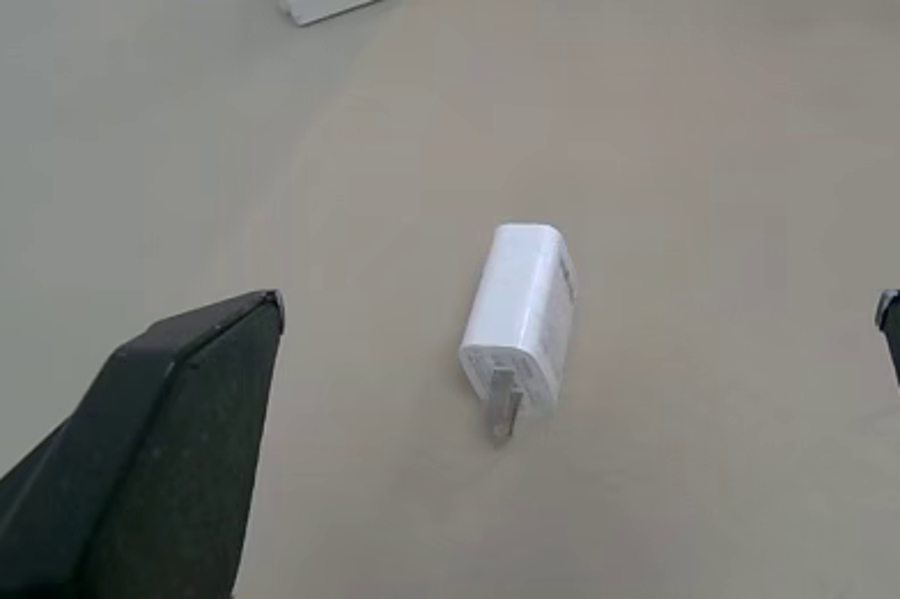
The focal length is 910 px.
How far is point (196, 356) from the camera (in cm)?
7.8
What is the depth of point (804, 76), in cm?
32.8
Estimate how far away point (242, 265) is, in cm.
34.3
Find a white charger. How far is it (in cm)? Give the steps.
Position in the image: (517, 338)
Edges: (498, 439), (534, 226)
Size in pixels = √((534 - 498)² + (439 - 226)²) = 216 px
Physical size ≈ 6.4 cm
Distance from the camera = focal length · physical size / size in pixels = 910 · 6.4 / 216 = 27.0 cm
